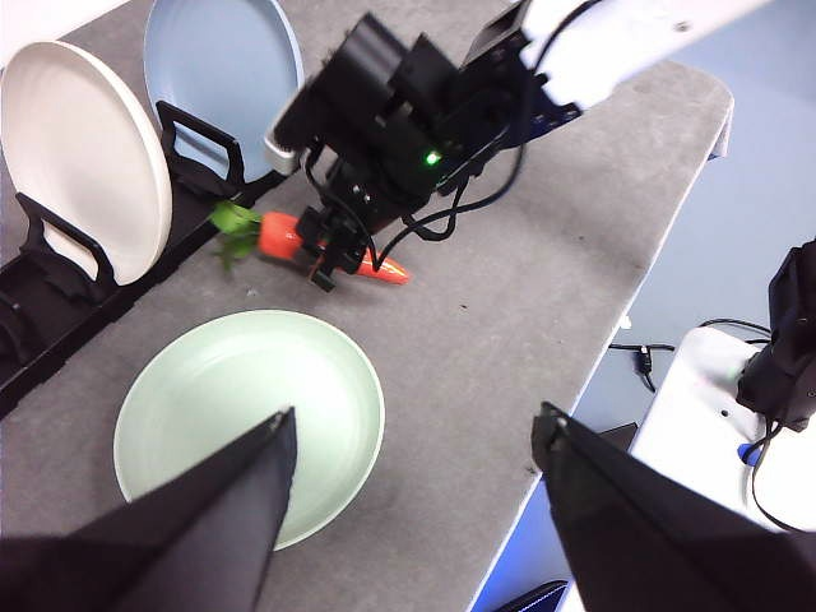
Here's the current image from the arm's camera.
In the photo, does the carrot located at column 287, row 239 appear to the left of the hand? Yes.
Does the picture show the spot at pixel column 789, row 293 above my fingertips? Yes.
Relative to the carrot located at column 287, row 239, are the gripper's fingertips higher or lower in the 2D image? Lower.
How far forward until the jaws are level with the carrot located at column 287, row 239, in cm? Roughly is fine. Roughly 41 cm.
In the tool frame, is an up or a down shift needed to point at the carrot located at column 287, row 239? Down.
